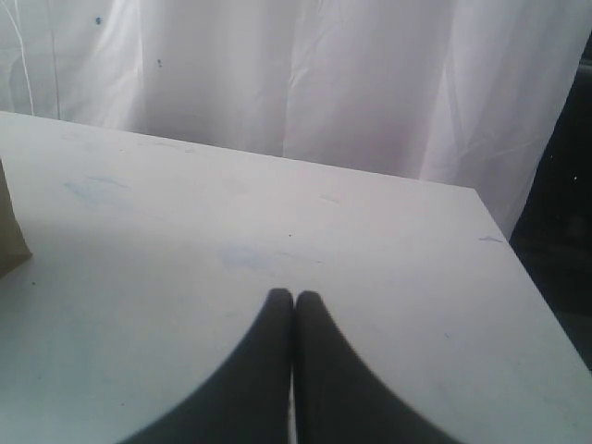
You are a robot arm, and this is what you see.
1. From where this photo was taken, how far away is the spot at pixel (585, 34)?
692 millimetres
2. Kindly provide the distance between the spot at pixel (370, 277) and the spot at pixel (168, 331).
209 millimetres
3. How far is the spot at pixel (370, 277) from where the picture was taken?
471 millimetres
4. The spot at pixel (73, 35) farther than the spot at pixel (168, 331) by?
412 millimetres
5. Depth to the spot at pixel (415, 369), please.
369 millimetres
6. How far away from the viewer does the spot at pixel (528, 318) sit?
449 millimetres
